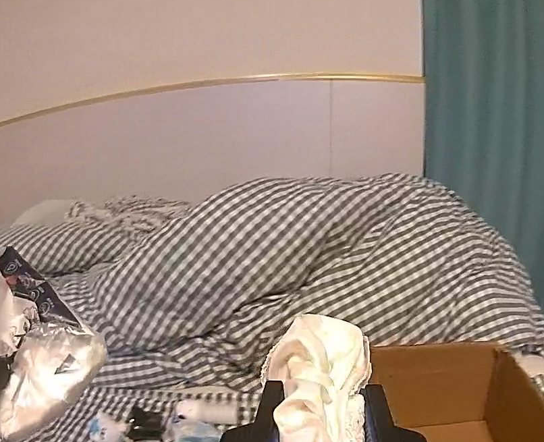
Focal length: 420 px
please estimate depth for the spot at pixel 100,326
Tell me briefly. Around 26.9 inches.
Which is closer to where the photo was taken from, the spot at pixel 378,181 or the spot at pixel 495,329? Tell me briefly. Going with the spot at pixel 495,329.
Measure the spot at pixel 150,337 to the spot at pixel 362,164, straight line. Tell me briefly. Around 40.1 inches.
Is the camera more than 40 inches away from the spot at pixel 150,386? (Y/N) N.
